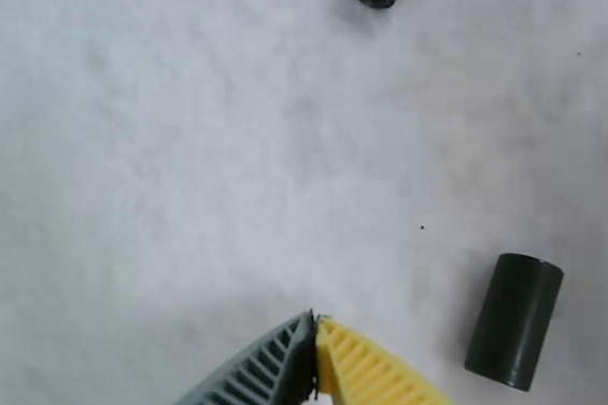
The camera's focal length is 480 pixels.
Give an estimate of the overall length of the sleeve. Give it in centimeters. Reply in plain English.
Maybe 3.4 cm.
